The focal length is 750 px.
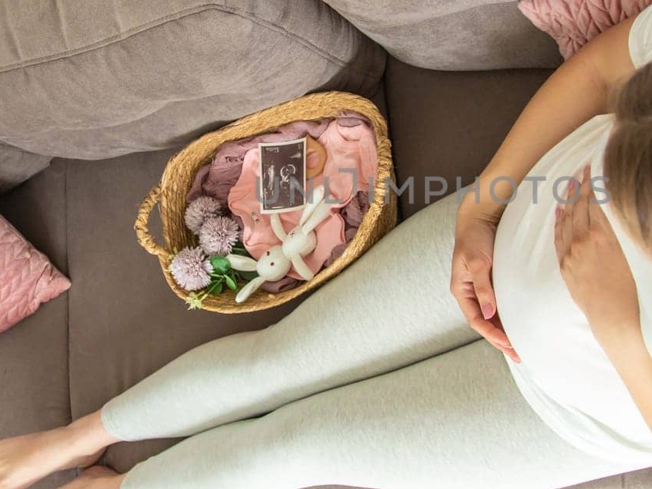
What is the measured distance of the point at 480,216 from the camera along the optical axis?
39.9 inches

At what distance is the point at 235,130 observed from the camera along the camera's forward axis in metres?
1.42

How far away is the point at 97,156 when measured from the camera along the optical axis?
163 centimetres

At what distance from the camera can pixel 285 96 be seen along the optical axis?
133 cm

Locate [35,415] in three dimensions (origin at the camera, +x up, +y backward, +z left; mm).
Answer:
(-345, -1668, 585)

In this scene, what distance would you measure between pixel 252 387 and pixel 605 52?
80 cm

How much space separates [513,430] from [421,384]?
158 millimetres

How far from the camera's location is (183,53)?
3.85ft

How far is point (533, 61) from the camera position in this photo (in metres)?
1.22

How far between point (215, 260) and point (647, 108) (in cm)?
97

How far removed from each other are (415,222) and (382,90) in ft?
1.37

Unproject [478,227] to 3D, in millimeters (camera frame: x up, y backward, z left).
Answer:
(23, -999, -207)

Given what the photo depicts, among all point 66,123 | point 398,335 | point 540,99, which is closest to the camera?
point 540,99

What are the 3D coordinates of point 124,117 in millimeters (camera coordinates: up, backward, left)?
(227, -1378, 352)

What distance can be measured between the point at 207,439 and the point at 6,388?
56cm

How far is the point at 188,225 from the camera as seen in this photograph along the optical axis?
4.88 feet

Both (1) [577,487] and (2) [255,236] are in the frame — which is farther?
(2) [255,236]

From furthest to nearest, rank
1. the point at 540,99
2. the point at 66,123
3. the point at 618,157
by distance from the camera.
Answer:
the point at 66,123 → the point at 540,99 → the point at 618,157

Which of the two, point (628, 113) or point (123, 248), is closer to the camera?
point (628, 113)

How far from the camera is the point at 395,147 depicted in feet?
4.62

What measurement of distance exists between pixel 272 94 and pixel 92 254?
0.60 m

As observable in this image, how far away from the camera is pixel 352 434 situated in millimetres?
1156

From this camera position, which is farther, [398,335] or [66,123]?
[66,123]
